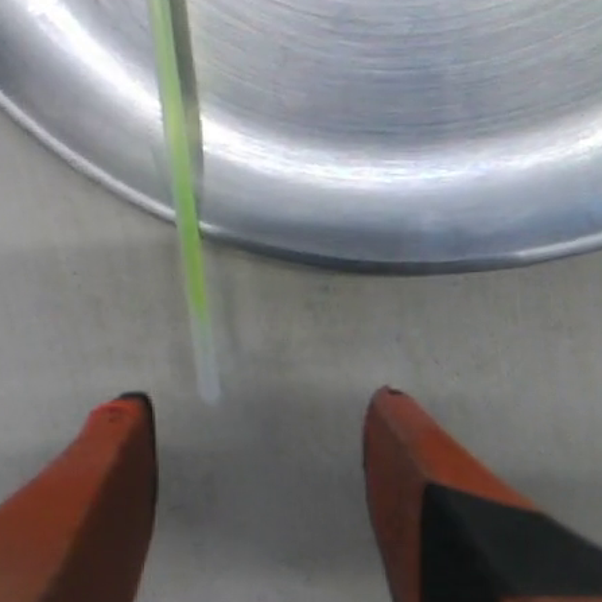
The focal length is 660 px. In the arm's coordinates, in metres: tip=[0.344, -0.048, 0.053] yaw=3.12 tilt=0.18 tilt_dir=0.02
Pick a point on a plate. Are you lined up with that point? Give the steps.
Plate: pixel (327, 156)
Going straight down, the gripper lands at: (288, 344)
Error right in the image ≈ 0.007 m
Error up in the image ≈ 0.043 m
Image right, in the arm's axes = (cos(yaw), sin(yaw)) = (cos(3.12), sin(3.12)) = (-1.000, 0.022)
Image up, in the arm's axes = (-sin(yaw), cos(yaw)) = (-0.022, -1.000)
Move = error right × image right + error up × image up = 0.007 × (-1.000, 0.022) + 0.043 × (-0.022, -1.000) = (-0.008, -0.043) m
Target = tip + move = (0.344, -0.048) + (-0.008, -0.043) = (0.336, -0.091) m
Distance to move = √((-0.008)² + (-0.043)²) = 0.044 m
Lined up (within 0.02 m)? 0.044 ≥ 0.02, so no
